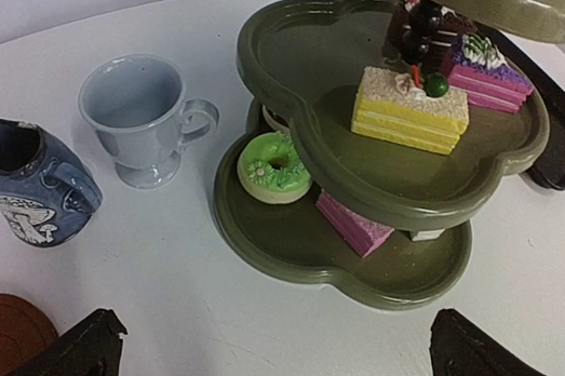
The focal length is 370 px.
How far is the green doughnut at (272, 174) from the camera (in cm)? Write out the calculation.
True size ≈ 6.6 cm
Opposite edges: (253, 138), (288, 203)
Apparent size = √((288 - 253)² + (203 - 138)²) = 74 px
Distance = focal length · true size / apparent size = 370 · 6.6 / 74 = 33.0 cm
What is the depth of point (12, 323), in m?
0.217
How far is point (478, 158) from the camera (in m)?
0.214
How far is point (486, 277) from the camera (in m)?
0.305
